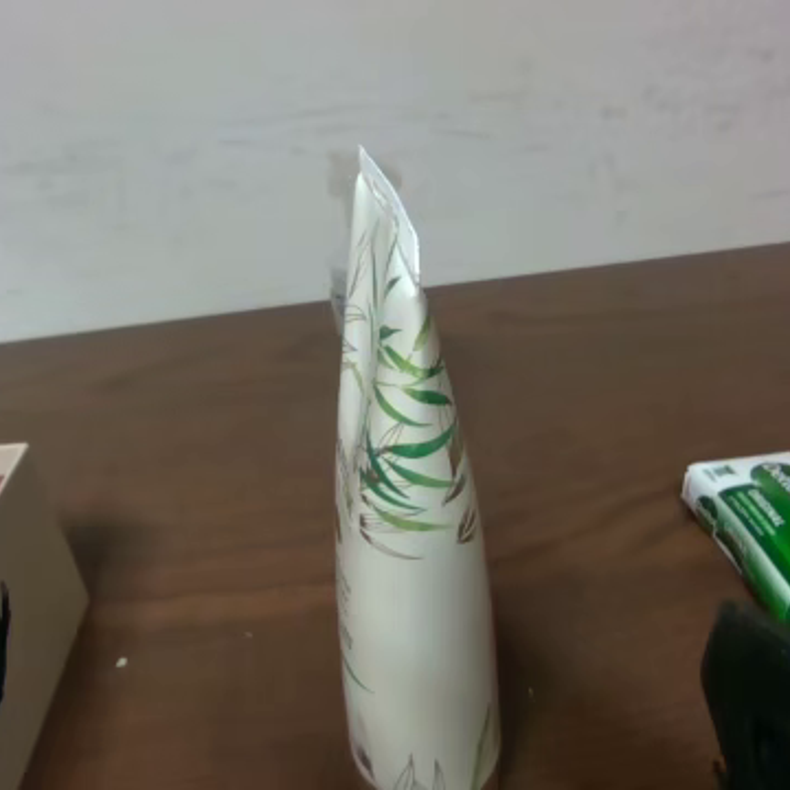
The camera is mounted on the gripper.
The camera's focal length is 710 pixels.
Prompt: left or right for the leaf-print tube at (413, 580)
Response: right

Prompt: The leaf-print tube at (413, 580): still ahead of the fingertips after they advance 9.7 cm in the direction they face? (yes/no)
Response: No.

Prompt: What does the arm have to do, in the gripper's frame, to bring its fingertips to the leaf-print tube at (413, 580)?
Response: Right by 1.5 cm; down by 4.4 cm; forward by 6.9 cm.

